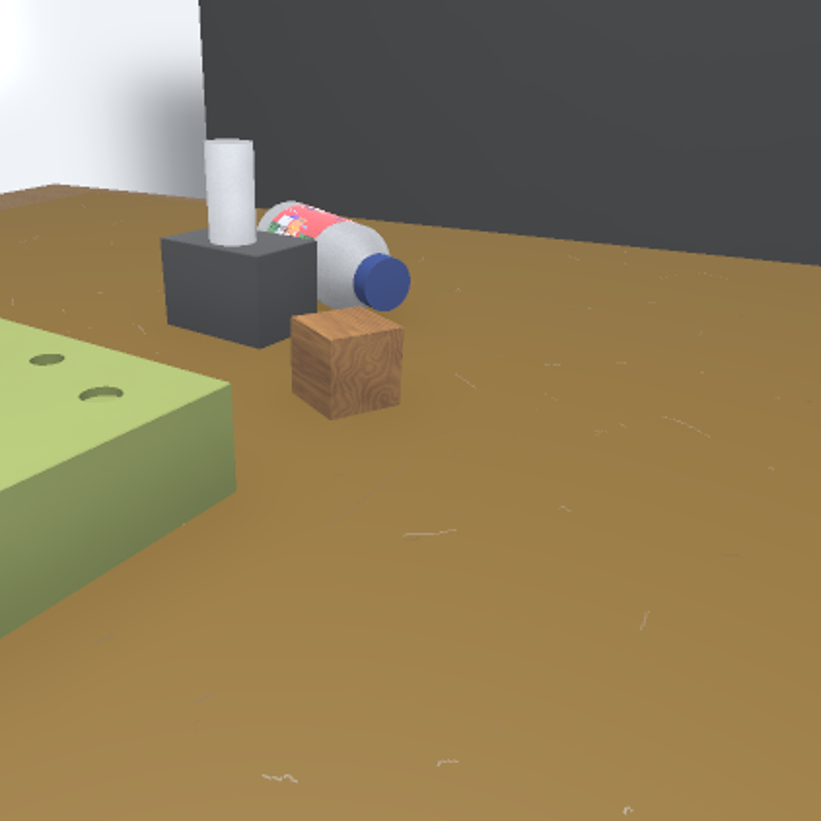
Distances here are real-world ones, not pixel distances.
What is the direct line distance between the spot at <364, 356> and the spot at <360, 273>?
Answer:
roughly 11.8cm
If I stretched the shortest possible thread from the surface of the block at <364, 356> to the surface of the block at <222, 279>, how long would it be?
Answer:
roughly 6.1cm
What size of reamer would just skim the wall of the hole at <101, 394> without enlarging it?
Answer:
roughly 1.4cm
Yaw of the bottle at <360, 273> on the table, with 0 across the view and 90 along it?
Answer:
roughly 57 degrees
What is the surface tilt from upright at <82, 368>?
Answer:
roughly 90 degrees
